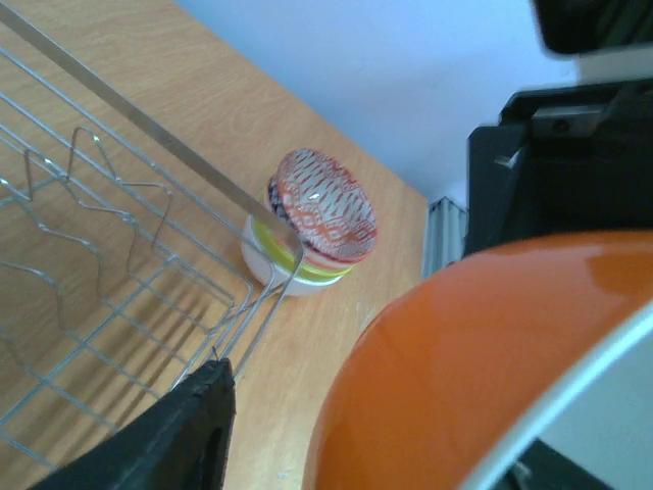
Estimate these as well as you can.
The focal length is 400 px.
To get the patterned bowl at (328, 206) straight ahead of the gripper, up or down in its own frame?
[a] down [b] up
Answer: a
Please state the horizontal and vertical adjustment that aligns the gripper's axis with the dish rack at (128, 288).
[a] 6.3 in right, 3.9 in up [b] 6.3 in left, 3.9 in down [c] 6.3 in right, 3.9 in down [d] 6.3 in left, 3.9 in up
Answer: b
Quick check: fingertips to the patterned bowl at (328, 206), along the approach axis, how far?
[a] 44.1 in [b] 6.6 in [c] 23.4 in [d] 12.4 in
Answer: d
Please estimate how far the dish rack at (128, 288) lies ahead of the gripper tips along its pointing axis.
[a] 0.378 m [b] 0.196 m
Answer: b
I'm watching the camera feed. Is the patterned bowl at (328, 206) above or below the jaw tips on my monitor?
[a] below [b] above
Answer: b
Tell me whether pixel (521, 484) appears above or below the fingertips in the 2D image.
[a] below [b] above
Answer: a
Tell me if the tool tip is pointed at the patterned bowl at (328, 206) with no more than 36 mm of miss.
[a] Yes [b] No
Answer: b
